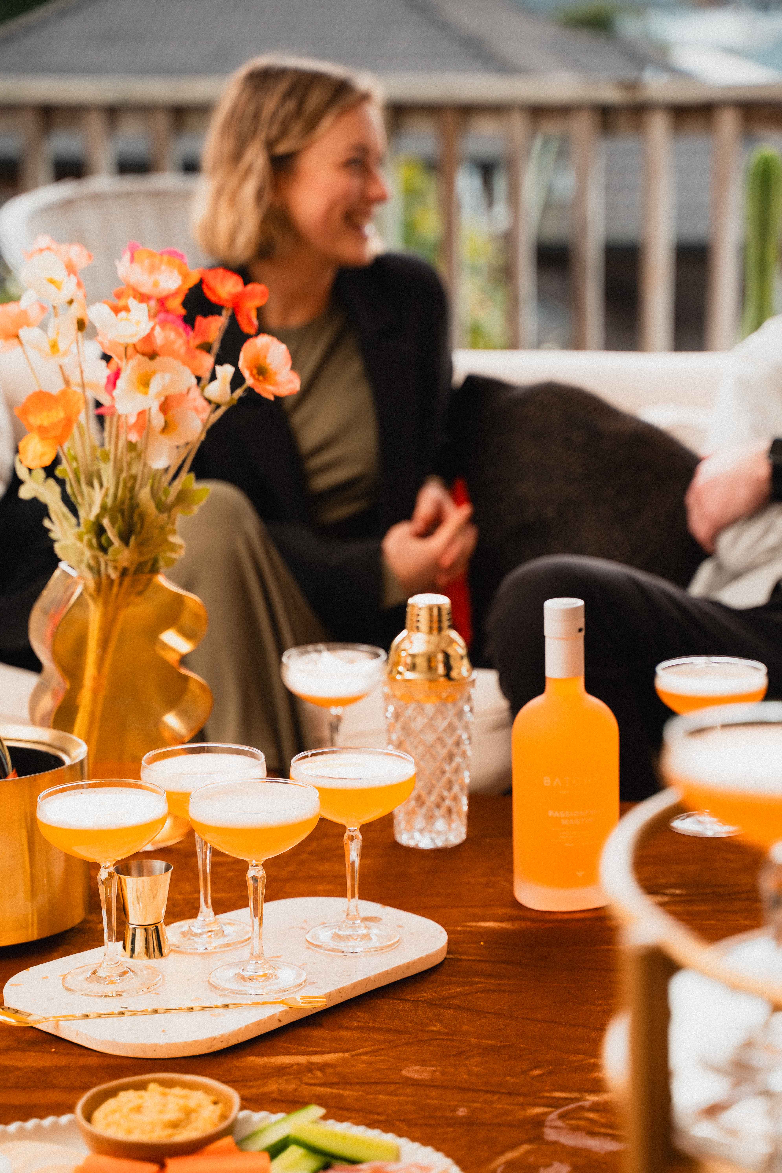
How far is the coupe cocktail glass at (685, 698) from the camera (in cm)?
259.6
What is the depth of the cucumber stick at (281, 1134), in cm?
204.7
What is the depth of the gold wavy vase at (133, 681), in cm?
257.4
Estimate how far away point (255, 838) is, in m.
2.255
